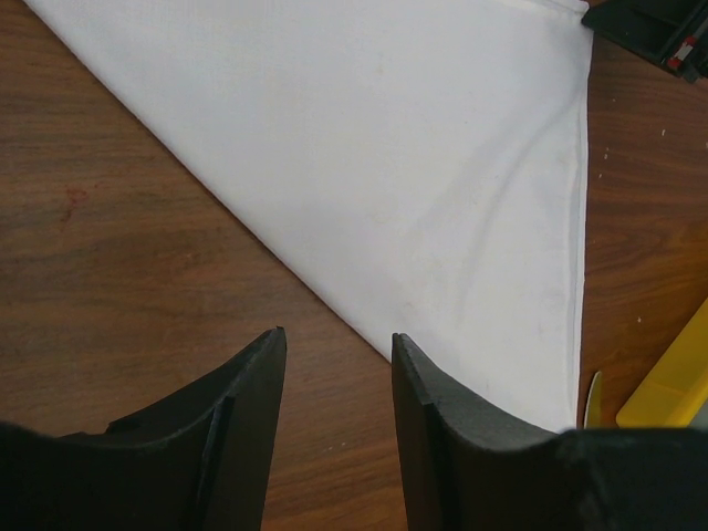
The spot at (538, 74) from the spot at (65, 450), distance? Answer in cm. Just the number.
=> 39.8
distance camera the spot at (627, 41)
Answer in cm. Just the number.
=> 33.2
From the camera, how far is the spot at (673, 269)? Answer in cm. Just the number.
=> 47.2
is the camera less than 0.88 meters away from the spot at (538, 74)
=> Yep.
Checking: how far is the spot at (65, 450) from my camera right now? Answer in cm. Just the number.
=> 4.0
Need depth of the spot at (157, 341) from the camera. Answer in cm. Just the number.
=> 24.4
